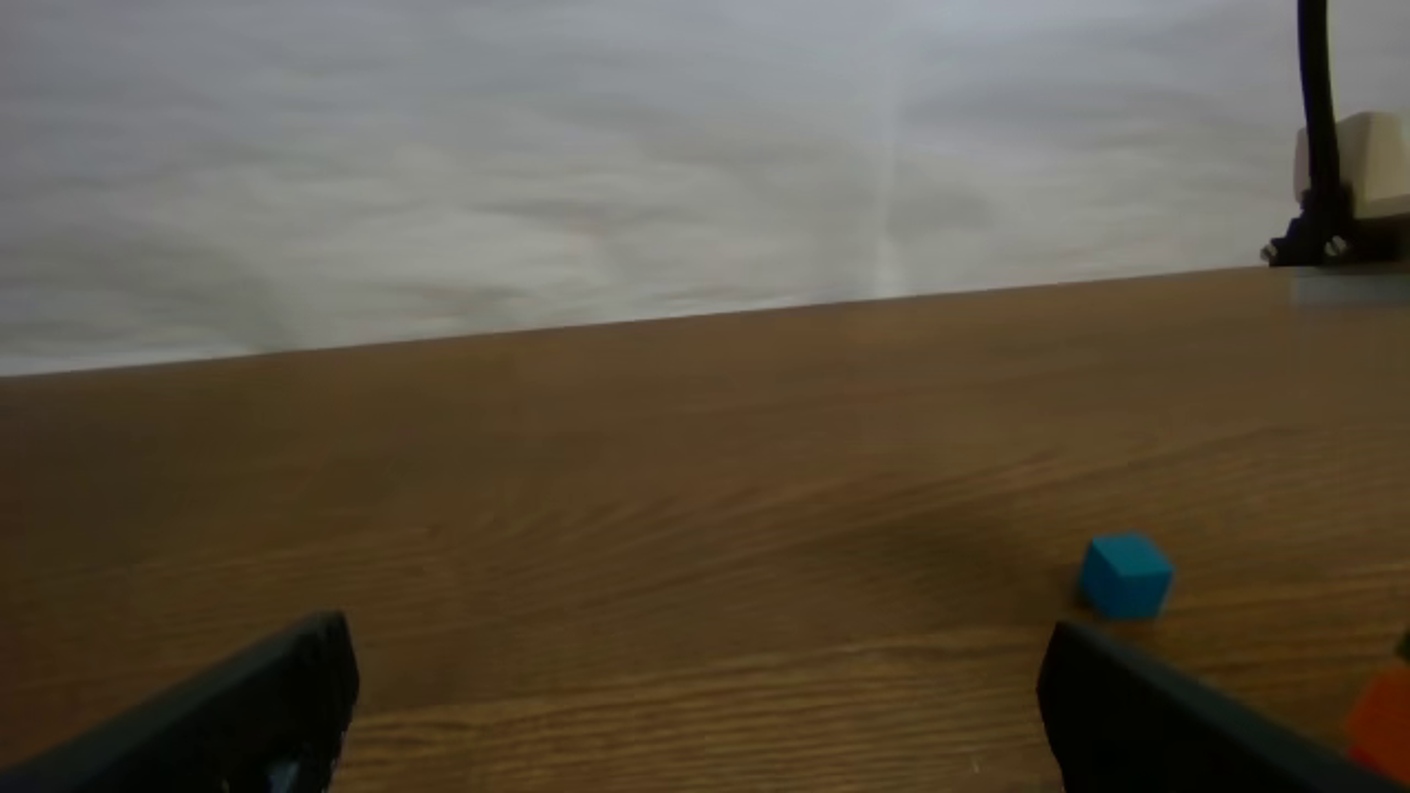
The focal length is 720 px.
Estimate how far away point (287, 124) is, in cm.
52.3
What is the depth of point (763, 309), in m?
0.652
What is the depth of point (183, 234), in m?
0.549
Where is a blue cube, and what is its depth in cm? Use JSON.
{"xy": [1124, 576], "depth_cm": 31.2}
